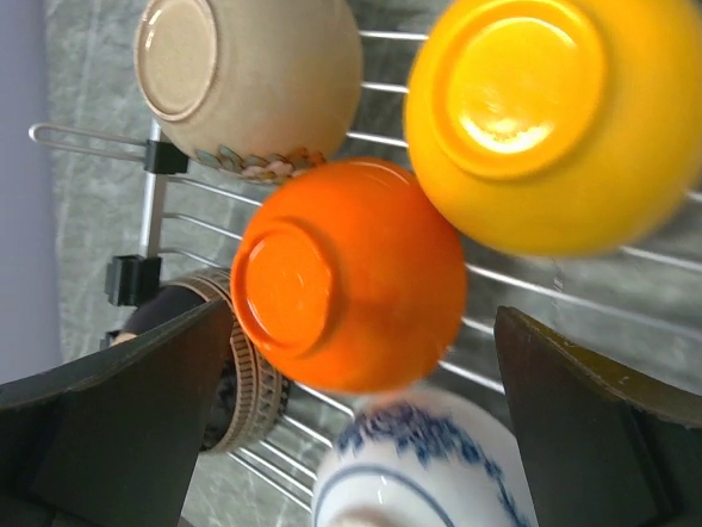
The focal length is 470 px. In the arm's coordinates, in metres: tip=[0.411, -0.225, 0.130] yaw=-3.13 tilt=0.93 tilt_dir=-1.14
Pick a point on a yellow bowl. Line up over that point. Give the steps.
Yellow bowl: at (565, 101)
Where the gripper would land: (415, 299)
Offset right in the image ≈ 0.059 m
Offset up in the image ≈ 0.061 m
Image right, in the arm's axes = (cos(yaw), sin(yaw)) = (cos(-3.13), sin(-3.13)) = (-1.000, -0.012)
Image up, in the arm's axes = (-sin(yaw), cos(yaw)) = (0.012, -1.000)
Move = offset right × image right + offset up × image up = 0.059 × (-1.000, -0.012) + 0.061 × (0.012, -1.000) = (-0.058, -0.062) m
New position = tip + move = (0.411, -0.225) + (-0.058, -0.062) = (0.353, -0.287) m
Distance to move = √((-0.058)² + (-0.062)²) = 0.085 m
Already lined up (within 0.02 m)? 0.085 ≥ 0.02, so no
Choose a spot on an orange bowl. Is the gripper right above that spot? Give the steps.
Orange bowl: at (348, 286)
Where the gripper would land: (415, 299)
Offset right in the image ≈ -0.020 m
Offset up in the image ≈ 0.005 m
Image right, in the arm's axes = (cos(yaw), sin(yaw)) = (cos(-3.13), sin(-3.13)) = (-1.000, -0.012)
Image up, in the arm's axes = (-sin(yaw), cos(yaw)) = (0.012, -1.000)
Move = offset right × image right + offset up × image up = -0.020 × (-1.000, -0.012) + 0.005 × (0.012, -1.000) = (0.020, -0.005) m
New position = tip + move = (0.411, -0.225) + (0.020, -0.005) = (0.431, -0.230) m
Distance to move = √(0.020² + (-0.005)²) = 0.021 m
Lined up (within 0.02 m)? 0.021 ≥ 0.02, so no
